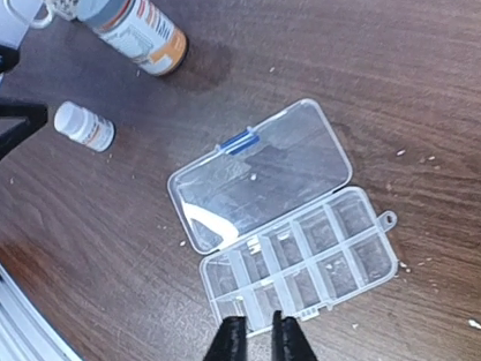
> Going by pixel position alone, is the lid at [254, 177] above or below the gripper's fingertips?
above
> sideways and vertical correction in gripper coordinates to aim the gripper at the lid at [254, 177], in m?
left by 0.001 and down by 0.067
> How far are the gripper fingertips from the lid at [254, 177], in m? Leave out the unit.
0.199
